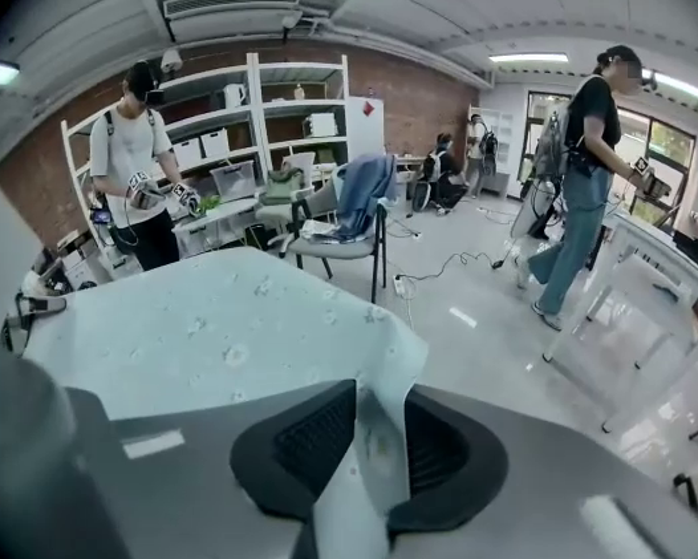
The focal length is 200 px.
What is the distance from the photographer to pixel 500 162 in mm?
3434

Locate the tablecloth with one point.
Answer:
(212, 327)

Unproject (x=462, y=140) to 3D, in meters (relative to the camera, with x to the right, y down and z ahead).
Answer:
(2.546, -3.299, 3.712)

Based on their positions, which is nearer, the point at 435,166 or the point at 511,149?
the point at 435,166

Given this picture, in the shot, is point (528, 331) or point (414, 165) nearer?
point (528, 331)

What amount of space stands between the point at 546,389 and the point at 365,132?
9.789ft

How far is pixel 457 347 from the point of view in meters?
0.937

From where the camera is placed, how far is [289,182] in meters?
1.873

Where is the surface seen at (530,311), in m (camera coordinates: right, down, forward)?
(1.243, 0.212, 1.054)

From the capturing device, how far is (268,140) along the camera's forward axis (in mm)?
2181

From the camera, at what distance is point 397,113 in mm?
2839

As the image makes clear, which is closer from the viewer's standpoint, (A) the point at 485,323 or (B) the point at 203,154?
(A) the point at 485,323

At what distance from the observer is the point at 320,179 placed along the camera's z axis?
7.240ft

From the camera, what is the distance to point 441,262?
162.8cm

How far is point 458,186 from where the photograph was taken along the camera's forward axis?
250.5 centimetres

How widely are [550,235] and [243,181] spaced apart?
12.830ft

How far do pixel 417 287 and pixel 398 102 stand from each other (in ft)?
11.128

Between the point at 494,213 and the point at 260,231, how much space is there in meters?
3.470
